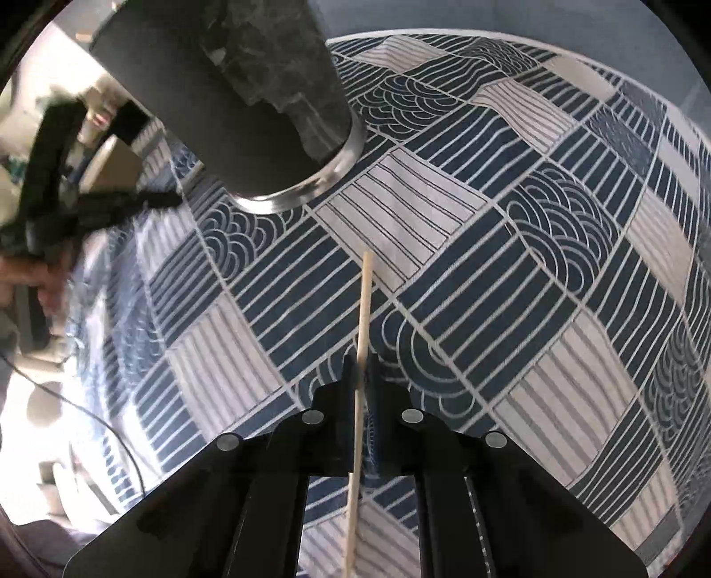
**Question:** how far away is the surface at (357, 517) from the camera in this shot
Say it as you would aloud.
**Answer:** one hundred sixteen millimetres

**Question:** How far does the surface at (360, 358) lie from the point of view of this shot? Say it as you would aloud.
**Answer:** one hundred twenty-eight millimetres

**Question:** Is the surface at (479, 161) nearer the camera than the surface at (228, 131) is? (Y/N)
**Answer:** N

**Question:** How far does the camera sit from the surface at (178, 395)? Say it as you would aloud.
**Answer:** one hundred sixty-seven millimetres

**Question:** Distance of the surface at (552, 301) from camera < 50 millimetres? (Y/N)
**Answer:** N

